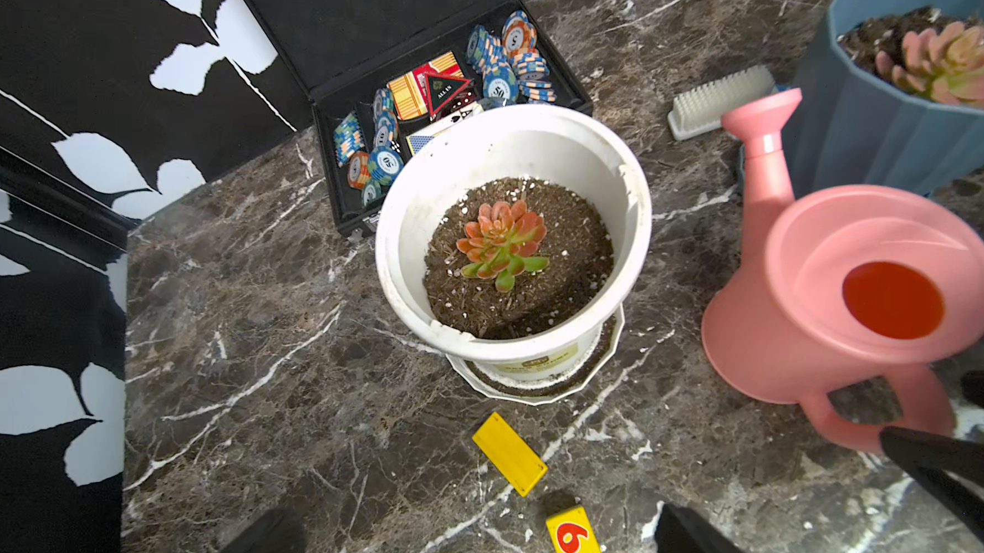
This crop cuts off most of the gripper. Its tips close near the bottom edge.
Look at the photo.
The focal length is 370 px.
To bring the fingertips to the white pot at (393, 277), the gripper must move 5.1 cm to the left, 0.4 cm up and 14.9 cm forward.
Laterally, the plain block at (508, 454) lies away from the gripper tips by 2.5 cm to the right.
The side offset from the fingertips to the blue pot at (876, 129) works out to 24.1 cm to the right.
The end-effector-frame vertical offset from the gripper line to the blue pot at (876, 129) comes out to 7.9 cm up.
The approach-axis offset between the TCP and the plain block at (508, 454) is 15.6 cm.
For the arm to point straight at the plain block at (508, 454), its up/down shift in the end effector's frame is 14.1 cm down.
